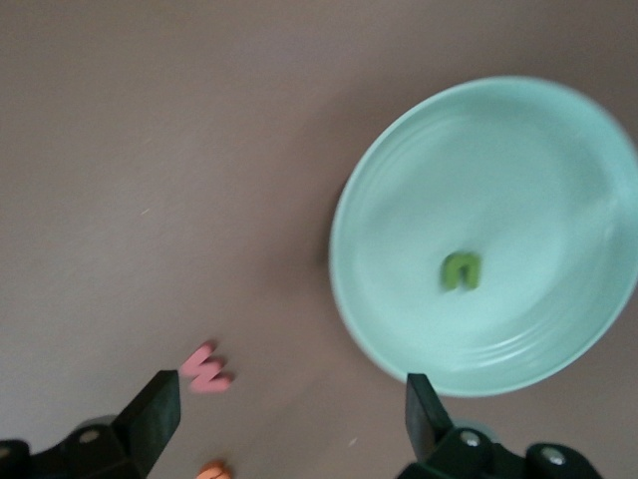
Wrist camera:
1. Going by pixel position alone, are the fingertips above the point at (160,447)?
yes
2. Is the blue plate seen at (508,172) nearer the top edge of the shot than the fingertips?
yes
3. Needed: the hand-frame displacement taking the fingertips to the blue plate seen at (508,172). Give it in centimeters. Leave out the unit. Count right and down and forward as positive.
[+13.1, -9.4, +9.1]
